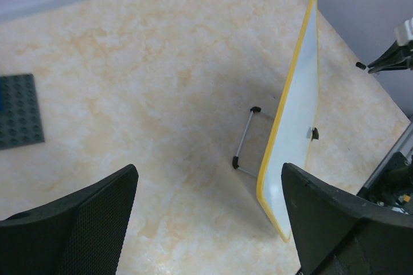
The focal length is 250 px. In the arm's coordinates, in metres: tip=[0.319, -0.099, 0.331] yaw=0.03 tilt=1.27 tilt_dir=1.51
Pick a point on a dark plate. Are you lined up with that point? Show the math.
Dark plate: at (2, 123)
Where the gripper would land if lowered vertically: (157, 215)
Error right in the image ≈ -0.258 m
Error up in the image ≈ 0.130 m
Image right, in the arm's axes = (cos(yaw), sin(yaw)) = (cos(0.03), sin(0.03)) = (1.000, 0.030)
Image up, in the arm's axes = (-sin(yaw), cos(yaw)) = (-0.030, 1.000)
Move = error right · image right + error up · image up = -0.258 · (1.000, 0.030) + 0.130 · (-0.030, 1.000) = (-0.262, 0.122) m
Goal = tip + move = (0.319, -0.099) + (-0.262, 0.122) = (0.057, 0.023) m
Length of the move = √((-0.262)² + 0.122²) = 0.289 m
Lined up (within 0.02 m)? 0.289 ≥ 0.02, so no
